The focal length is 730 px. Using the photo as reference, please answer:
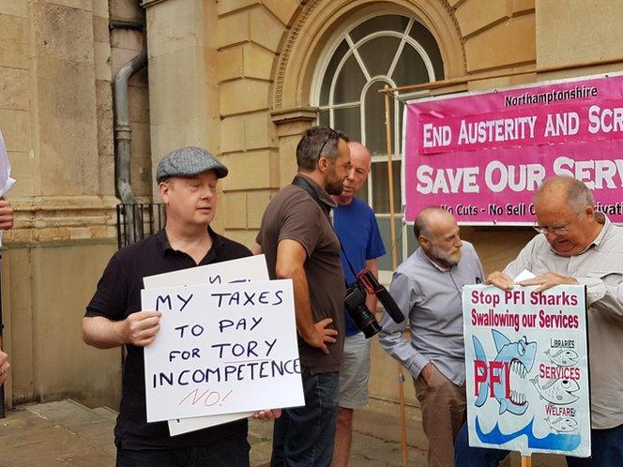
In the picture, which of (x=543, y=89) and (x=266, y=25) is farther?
(x=266, y=25)

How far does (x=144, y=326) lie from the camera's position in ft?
7.97

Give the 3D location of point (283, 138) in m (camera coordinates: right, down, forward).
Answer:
(-0.30, -1.02, 7.85)

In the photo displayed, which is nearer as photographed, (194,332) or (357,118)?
(194,332)

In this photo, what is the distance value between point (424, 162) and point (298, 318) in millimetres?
3021

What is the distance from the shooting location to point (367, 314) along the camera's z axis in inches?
157

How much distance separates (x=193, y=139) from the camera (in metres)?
8.41

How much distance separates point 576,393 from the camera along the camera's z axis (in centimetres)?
320

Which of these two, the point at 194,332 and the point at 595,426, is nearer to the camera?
the point at 194,332

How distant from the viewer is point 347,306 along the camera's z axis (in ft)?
13.0

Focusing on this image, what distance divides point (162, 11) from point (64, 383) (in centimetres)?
444

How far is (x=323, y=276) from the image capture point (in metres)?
3.72

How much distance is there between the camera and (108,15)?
8522 mm

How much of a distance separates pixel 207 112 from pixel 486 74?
352 cm

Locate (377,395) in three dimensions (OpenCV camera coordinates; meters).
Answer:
(0.61, 1.50, 6.84)

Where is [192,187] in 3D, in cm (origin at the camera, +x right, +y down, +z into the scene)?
(-43, -17, 265)

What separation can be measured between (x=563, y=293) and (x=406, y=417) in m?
3.59

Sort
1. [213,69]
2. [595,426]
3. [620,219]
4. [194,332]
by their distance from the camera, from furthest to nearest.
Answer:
[213,69] > [620,219] > [595,426] > [194,332]

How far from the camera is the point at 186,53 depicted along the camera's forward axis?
8.39 m

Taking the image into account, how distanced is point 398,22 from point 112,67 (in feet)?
11.7

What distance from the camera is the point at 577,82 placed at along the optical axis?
512cm

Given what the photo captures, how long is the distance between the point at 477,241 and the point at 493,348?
105 inches

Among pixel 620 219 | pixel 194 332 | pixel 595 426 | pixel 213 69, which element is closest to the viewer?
pixel 194 332
